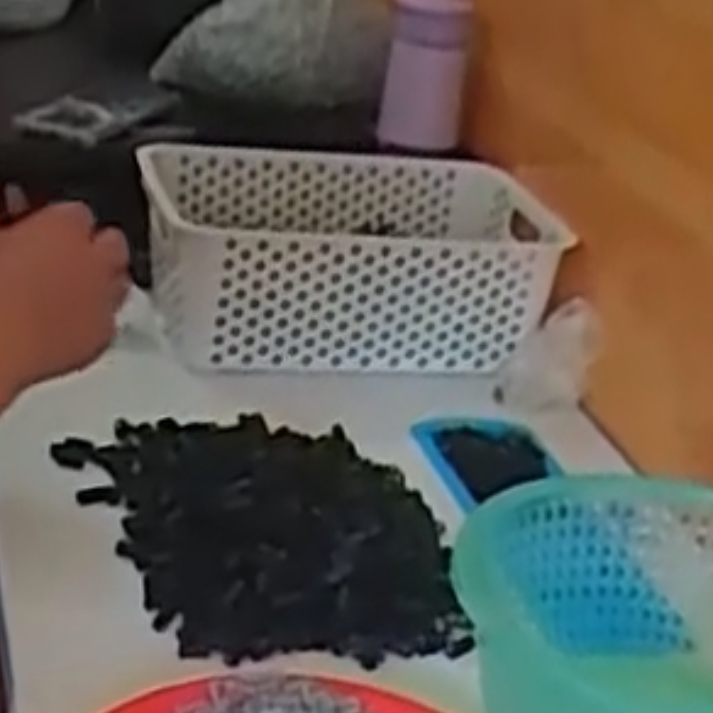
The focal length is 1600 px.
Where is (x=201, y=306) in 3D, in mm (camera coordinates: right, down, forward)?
(-114, -36, 1186)

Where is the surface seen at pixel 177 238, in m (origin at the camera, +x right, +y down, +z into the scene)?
(-0.128, -0.084, 1.156)

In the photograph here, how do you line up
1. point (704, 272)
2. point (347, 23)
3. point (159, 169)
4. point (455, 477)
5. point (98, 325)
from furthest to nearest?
1. point (347, 23)
2. point (159, 169)
3. point (455, 477)
4. point (704, 272)
5. point (98, 325)

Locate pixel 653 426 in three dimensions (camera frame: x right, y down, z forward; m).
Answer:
(0.210, 0.049, 1.134)

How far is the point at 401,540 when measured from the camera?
3.098 feet

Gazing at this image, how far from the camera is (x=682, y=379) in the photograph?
43.10 inches

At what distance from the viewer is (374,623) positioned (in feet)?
2.87

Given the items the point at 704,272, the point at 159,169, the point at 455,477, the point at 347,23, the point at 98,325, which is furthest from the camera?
the point at 347,23

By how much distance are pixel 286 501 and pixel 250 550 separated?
5.2 centimetres

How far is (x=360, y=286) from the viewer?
3.888 feet

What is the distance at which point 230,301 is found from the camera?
1182 mm

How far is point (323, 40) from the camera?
140.6cm

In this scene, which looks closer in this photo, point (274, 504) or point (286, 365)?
point (274, 504)

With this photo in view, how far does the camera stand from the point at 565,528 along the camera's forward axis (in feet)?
2.85

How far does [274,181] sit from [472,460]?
1.070ft

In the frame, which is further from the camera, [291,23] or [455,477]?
[291,23]

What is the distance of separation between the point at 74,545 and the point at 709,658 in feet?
1.25

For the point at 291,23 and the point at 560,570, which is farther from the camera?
the point at 291,23

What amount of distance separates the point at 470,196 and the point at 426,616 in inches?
20.58

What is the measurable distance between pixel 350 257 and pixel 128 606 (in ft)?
1.20

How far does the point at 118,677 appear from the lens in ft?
2.81

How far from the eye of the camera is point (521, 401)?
3.960 ft

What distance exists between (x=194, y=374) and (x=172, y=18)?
496 mm
